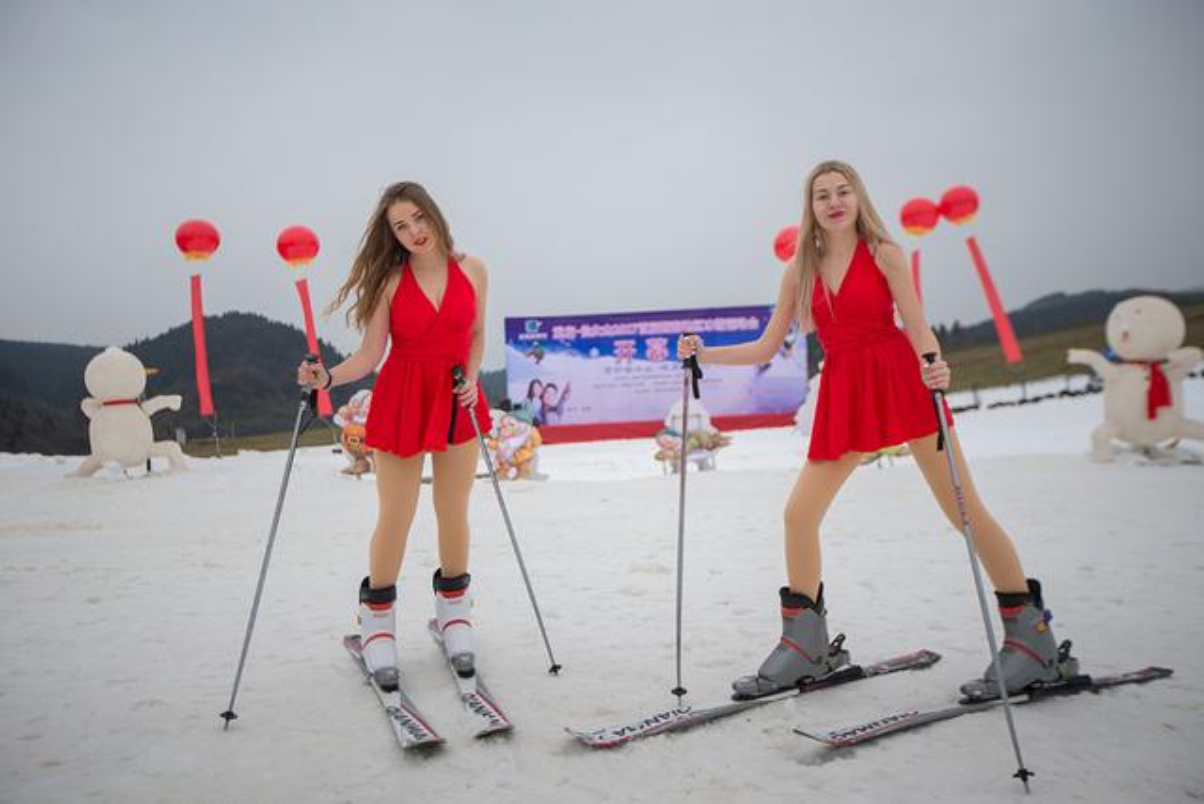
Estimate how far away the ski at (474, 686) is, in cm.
230.2
